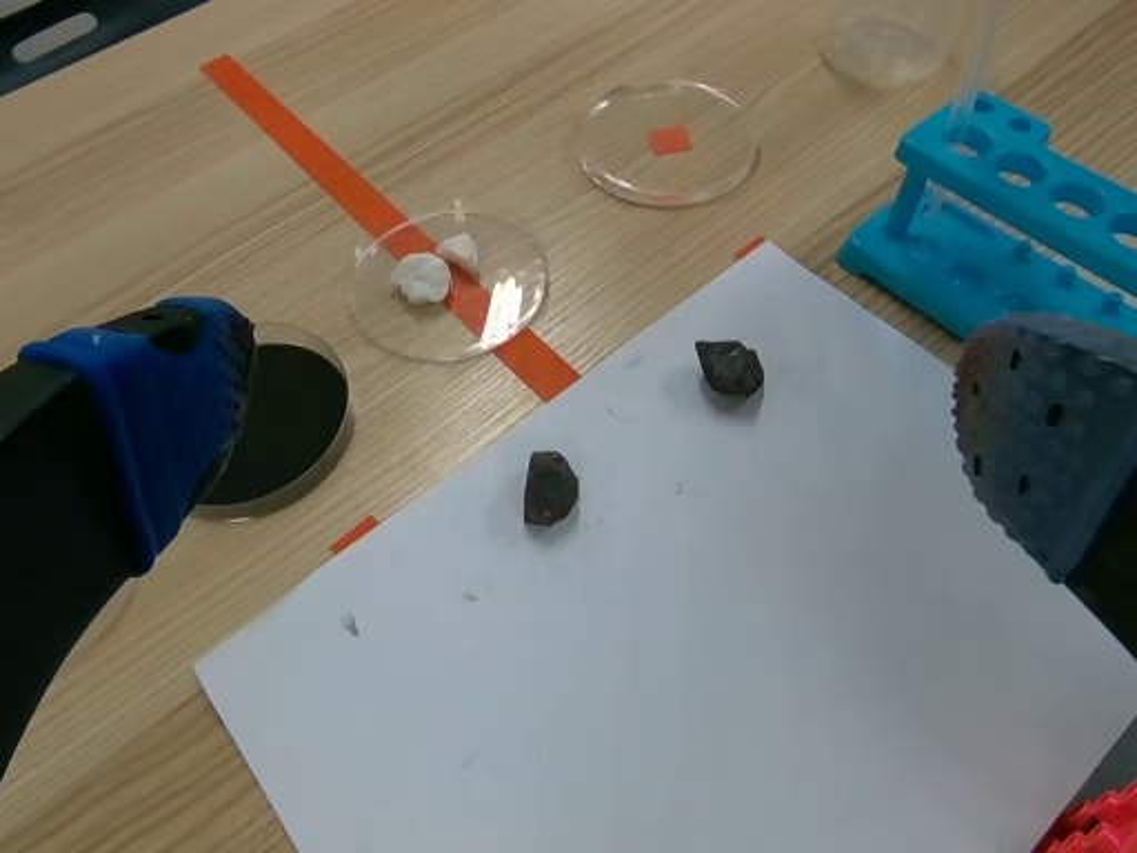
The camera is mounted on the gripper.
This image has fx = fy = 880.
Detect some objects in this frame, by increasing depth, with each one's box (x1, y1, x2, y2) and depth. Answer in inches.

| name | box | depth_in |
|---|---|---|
| black rock | [524, 451, 580, 526] | 12.3 |
| black rock | [695, 340, 764, 398] | 13.4 |
| clear petri dish | [195, 322, 353, 522] | 13.8 |
| white stone | [391, 253, 451, 304] | 15.2 |
| clear petri dish | [349, 209, 549, 362] | 15.3 |
| white stone | [437, 233, 480, 275] | 15.6 |
| clear petri dish | [573, 80, 757, 207] | 17.6 |

